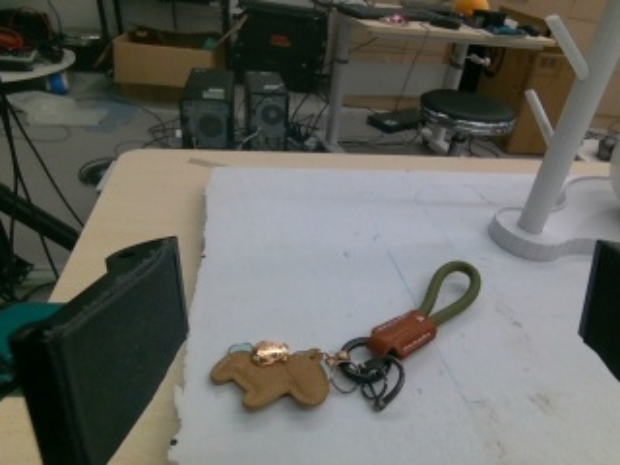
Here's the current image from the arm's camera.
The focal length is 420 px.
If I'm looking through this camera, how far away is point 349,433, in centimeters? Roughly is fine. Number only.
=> 19
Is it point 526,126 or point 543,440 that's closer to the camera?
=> point 543,440
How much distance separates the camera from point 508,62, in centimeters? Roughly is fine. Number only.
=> 226
